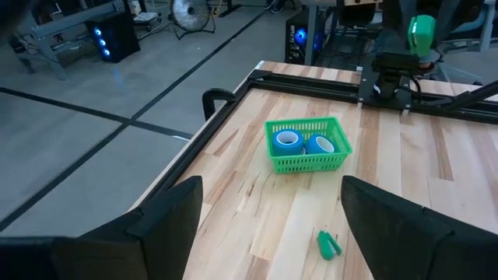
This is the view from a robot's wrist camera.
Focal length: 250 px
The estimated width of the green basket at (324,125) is 15.2 centimetres.
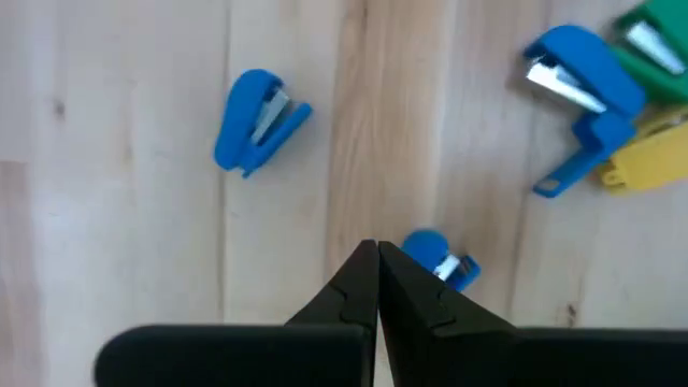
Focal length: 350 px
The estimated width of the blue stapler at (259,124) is 2.5 centimetres.
